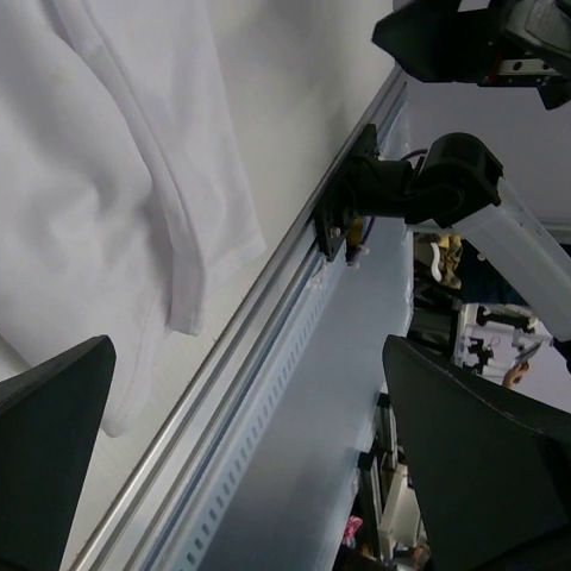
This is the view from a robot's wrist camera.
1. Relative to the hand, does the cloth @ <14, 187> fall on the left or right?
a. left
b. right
a.
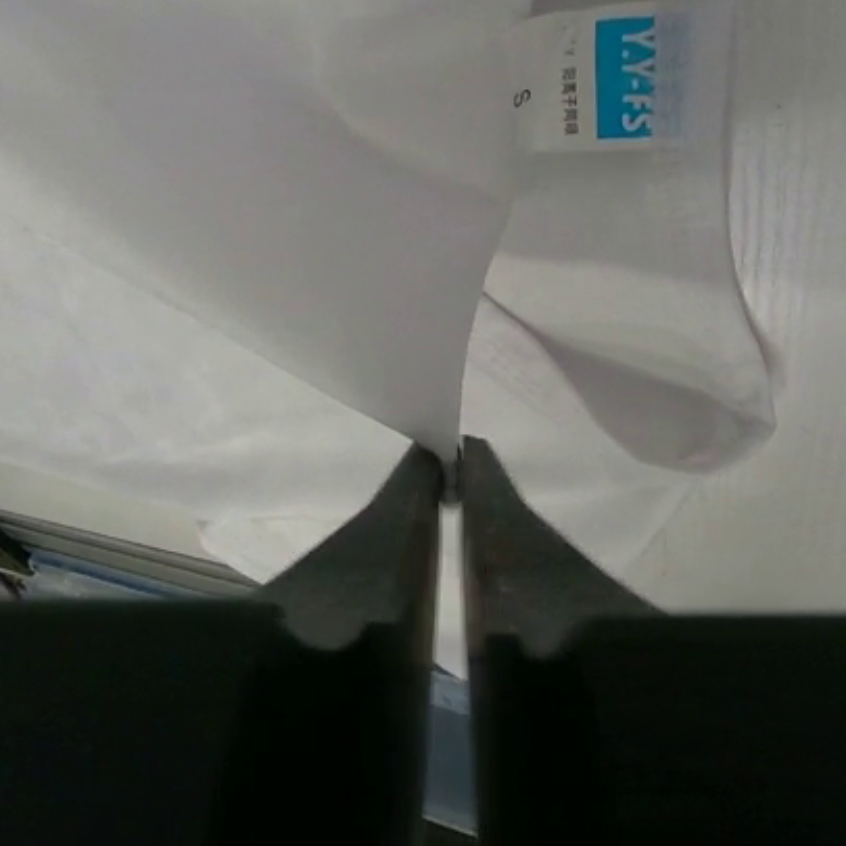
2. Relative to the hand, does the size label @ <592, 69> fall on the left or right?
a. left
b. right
b.
